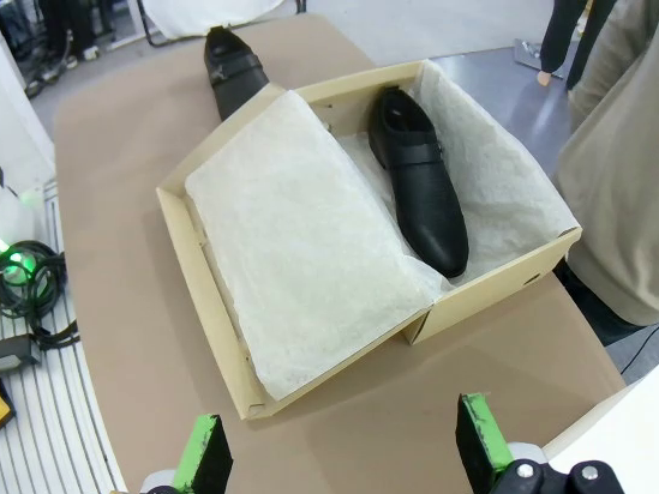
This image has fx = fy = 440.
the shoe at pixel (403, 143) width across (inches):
2.7
